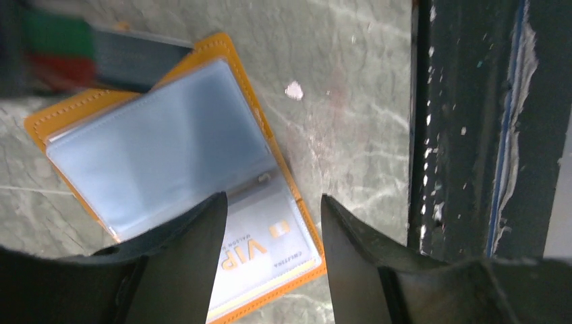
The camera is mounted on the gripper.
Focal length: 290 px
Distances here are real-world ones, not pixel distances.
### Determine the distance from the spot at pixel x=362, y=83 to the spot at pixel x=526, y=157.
142 mm

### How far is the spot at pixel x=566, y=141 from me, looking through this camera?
214 mm

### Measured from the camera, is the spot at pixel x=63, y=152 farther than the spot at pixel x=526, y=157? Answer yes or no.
no

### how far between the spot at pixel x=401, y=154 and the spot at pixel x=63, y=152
188 mm

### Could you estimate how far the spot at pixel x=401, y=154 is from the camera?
189 mm

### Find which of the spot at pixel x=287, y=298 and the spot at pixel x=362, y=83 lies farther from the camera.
the spot at pixel x=287, y=298

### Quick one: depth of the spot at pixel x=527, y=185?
217 mm

